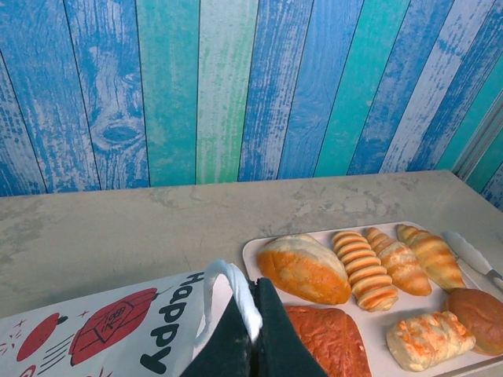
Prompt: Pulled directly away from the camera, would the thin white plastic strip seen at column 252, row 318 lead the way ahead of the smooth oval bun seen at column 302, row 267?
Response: no

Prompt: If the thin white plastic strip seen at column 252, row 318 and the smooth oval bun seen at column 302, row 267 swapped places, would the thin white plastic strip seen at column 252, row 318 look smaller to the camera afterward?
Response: yes

